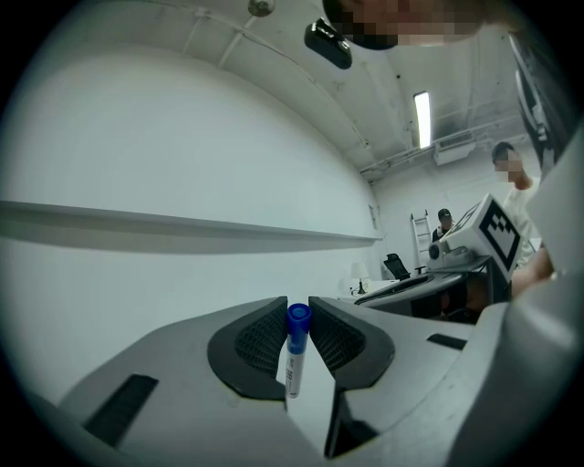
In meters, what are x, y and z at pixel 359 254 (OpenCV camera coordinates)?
(1.084, 0.351, 2.091)

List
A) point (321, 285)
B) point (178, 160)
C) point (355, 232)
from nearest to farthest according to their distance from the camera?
1. point (178, 160)
2. point (321, 285)
3. point (355, 232)

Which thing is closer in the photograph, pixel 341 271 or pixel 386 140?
pixel 341 271

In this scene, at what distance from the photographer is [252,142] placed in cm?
82.3

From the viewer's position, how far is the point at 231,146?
700 millimetres

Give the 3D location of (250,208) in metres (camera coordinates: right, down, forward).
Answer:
(-0.228, -0.129, 0.714)

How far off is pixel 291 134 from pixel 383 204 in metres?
3.330

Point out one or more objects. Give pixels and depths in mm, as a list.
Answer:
- pen (294, 351): 105 mm

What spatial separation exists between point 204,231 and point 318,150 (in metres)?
1.591

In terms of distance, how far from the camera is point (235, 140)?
28.70 inches

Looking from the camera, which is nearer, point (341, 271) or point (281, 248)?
point (281, 248)

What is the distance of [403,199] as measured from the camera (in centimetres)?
300.6

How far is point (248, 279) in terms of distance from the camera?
2.540ft

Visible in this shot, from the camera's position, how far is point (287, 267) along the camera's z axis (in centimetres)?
101.0

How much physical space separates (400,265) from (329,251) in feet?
7.297

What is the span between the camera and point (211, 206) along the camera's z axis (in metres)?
0.565

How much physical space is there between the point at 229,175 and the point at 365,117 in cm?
236.8

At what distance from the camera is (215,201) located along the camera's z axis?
1.918 ft
